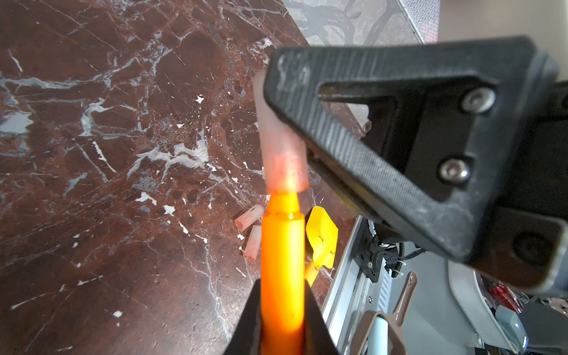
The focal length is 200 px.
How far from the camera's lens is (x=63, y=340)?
13.4 centimetres

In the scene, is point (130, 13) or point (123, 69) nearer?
point (123, 69)

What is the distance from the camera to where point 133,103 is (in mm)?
212

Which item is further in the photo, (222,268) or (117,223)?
(222,268)

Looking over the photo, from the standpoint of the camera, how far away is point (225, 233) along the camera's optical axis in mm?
226

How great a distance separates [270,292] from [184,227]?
16.8 centimetres

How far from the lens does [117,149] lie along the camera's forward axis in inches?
7.44

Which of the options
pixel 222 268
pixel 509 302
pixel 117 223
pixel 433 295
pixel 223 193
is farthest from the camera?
pixel 509 302

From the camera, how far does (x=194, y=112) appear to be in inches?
9.96

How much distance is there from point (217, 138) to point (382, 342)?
0.337 m

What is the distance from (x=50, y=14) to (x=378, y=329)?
1.648 ft

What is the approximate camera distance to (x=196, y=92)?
26.5cm

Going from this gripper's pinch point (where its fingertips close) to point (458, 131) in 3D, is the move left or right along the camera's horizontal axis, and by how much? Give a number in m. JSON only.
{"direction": "right", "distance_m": 0.055}

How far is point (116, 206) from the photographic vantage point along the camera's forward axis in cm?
17.4

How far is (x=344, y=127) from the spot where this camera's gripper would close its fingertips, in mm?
77

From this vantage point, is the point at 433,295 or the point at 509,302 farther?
the point at 509,302

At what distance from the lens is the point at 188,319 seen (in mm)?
179

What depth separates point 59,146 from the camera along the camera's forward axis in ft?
0.540

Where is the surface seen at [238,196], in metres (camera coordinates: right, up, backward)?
(-0.056, -0.023, -0.252)

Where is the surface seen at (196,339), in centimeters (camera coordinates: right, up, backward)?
(-7.7, -13.6, -17.8)

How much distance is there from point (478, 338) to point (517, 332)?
0.103m

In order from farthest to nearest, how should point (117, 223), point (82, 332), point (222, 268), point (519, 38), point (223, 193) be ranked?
point (223, 193)
point (222, 268)
point (117, 223)
point (82, 332)
point (519, 38)

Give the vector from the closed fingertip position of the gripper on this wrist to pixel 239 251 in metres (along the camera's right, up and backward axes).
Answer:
(-0.049, -0.029, -0.135)

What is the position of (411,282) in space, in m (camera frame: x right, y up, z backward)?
(0.216, -0.166, -0.334)

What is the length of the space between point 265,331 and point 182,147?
8.27 inches

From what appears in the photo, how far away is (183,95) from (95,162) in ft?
0.391

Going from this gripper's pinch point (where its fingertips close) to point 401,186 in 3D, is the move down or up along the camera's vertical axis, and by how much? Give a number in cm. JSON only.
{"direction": "up", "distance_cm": 4.8}
